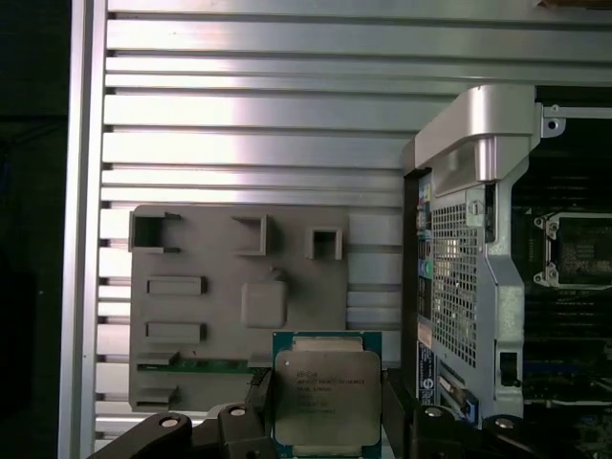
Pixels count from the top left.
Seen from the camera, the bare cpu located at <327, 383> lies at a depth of 15 cm.
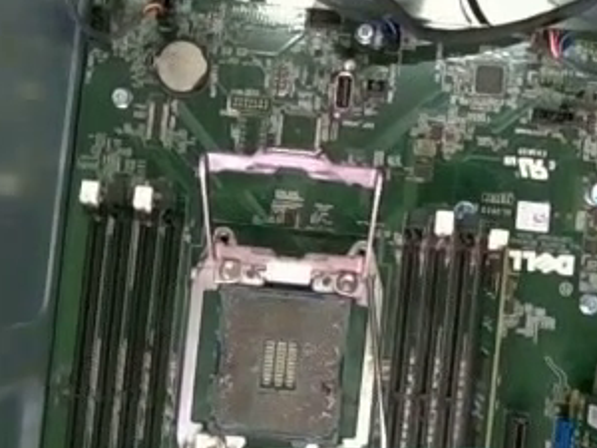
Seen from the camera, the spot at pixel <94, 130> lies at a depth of 32 cm.
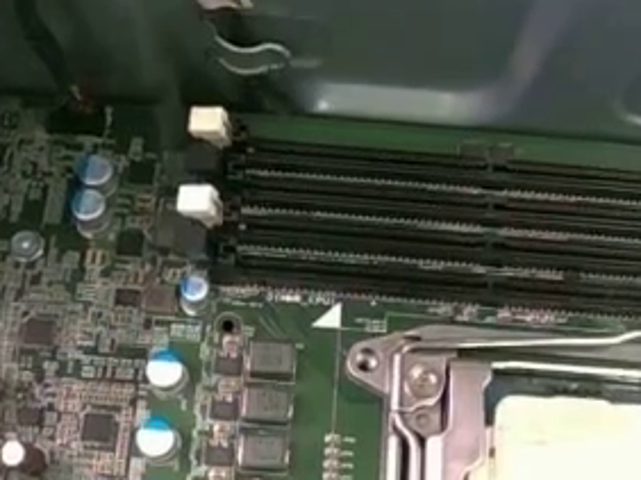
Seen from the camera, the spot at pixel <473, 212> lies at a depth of 22 cm.
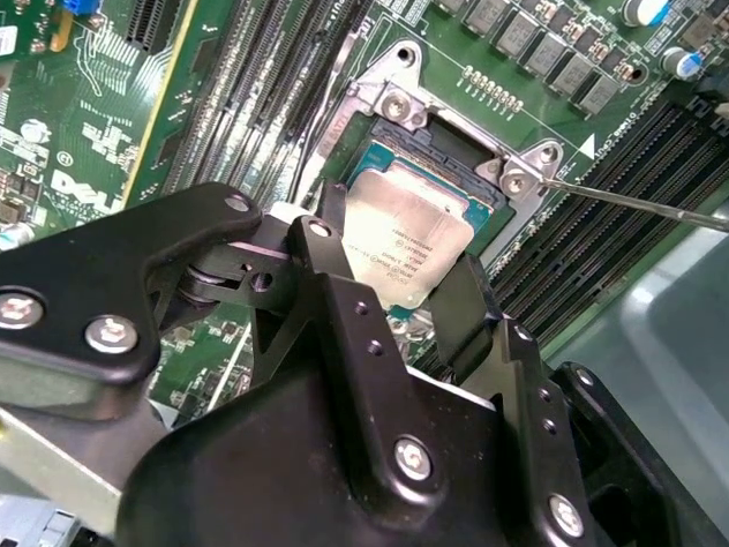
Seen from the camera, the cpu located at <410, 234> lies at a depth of 15 cm.
